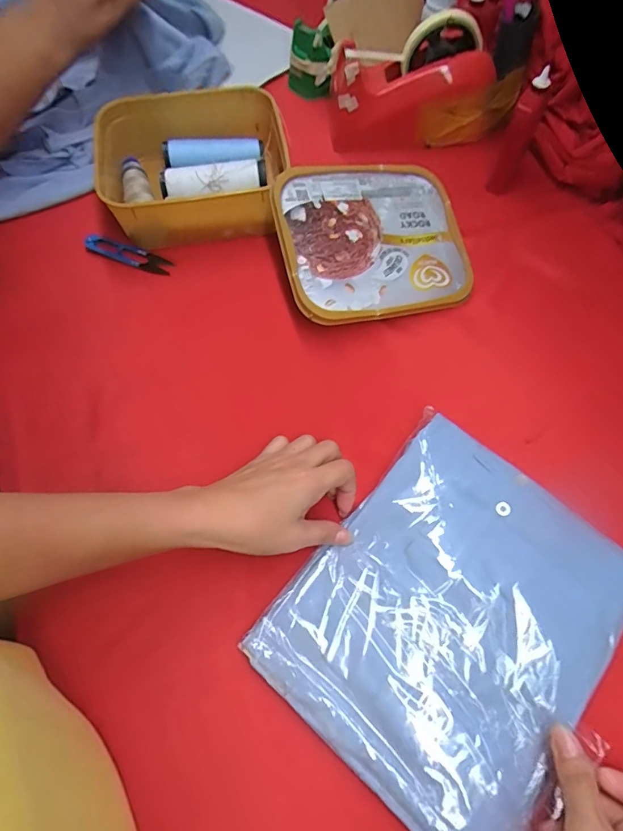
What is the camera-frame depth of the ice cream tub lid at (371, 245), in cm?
45.8
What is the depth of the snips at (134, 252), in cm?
48.8
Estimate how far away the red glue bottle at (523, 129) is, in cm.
48.8
